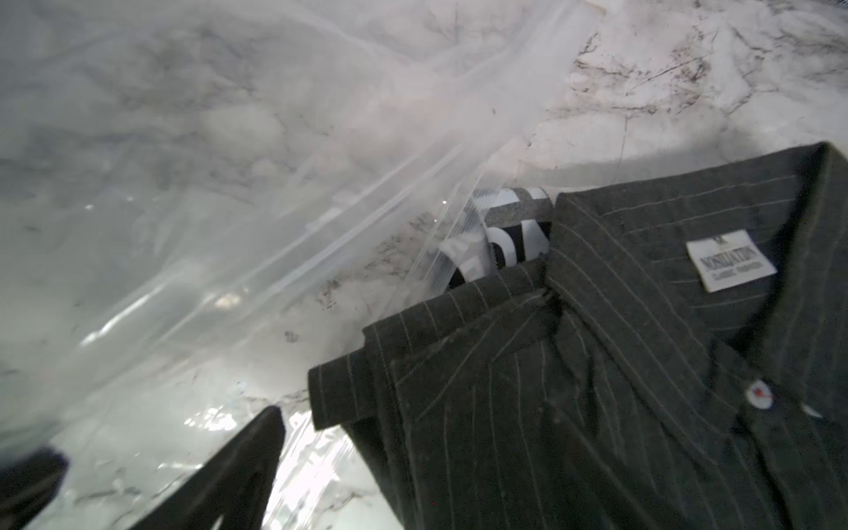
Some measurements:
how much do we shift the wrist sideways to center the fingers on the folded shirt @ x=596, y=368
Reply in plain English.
About 7.5 cm to the right, I think.
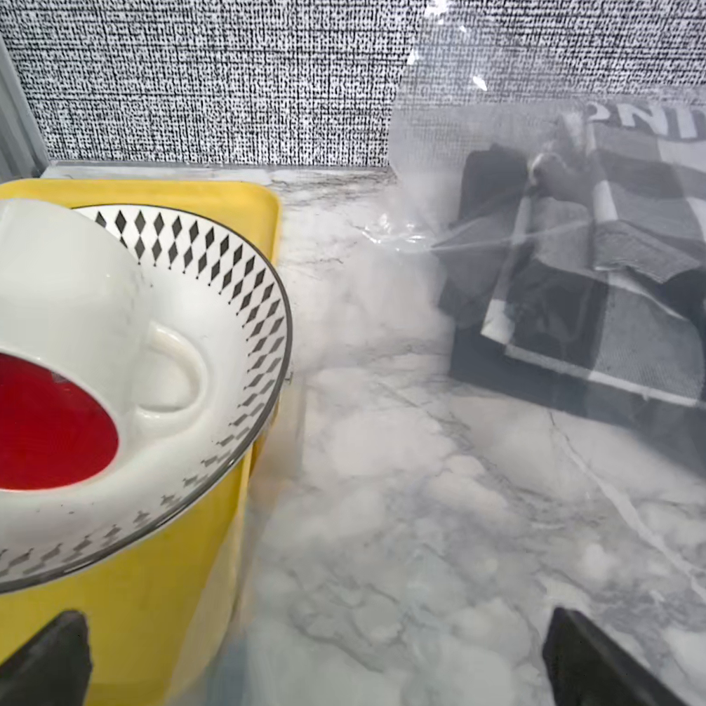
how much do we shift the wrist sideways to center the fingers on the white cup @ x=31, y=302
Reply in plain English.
About 9.2 cm to the left, I think.
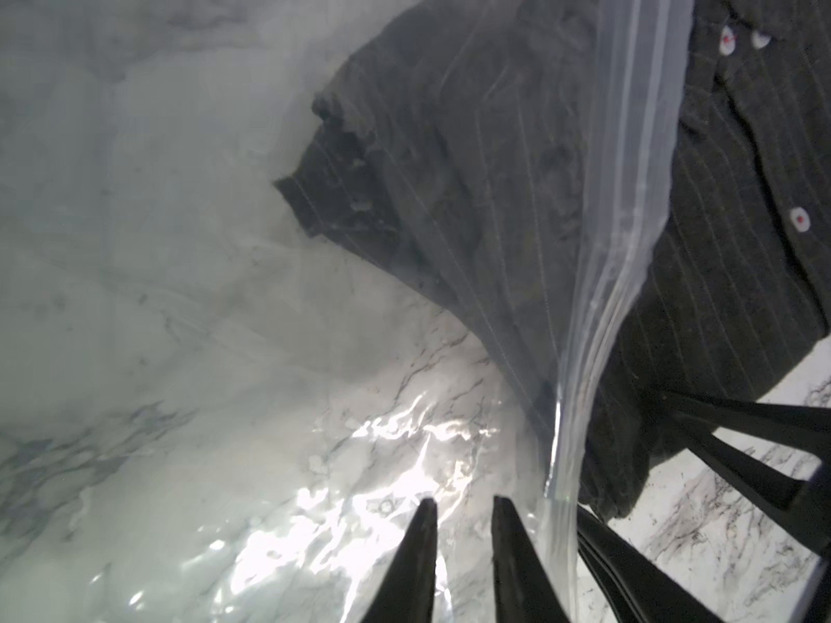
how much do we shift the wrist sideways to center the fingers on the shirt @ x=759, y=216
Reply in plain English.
About 14.5 cm to the right, I think.
